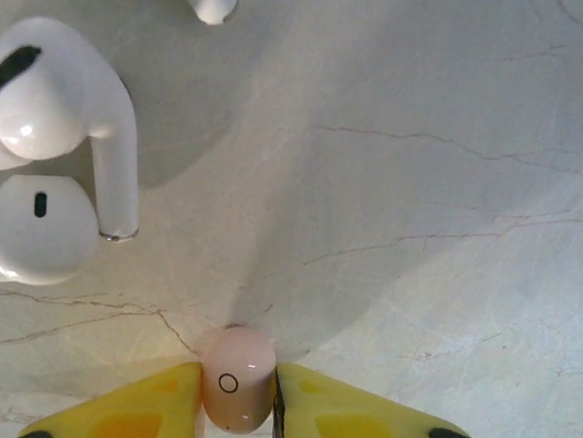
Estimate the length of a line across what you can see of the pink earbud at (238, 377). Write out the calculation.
Actual size ≈ 2.2 cm
Endpoints: (238, 325), (238, 433)
Size in the image = 433 - 325 = 108 px
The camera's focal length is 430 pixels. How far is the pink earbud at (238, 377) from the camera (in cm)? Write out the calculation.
Distance from the camera = focal length * actual size / size in the image = 430 * 2.2 / 108 = 8.8 cm
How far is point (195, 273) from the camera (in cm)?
8.3
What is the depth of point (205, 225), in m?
0.078
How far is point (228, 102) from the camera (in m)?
0.068
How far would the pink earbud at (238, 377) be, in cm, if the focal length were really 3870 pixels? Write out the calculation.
Distance from the camera = focal length * actual size / size in the image = 3870 * 2.2 / 108 = 78.8 cm
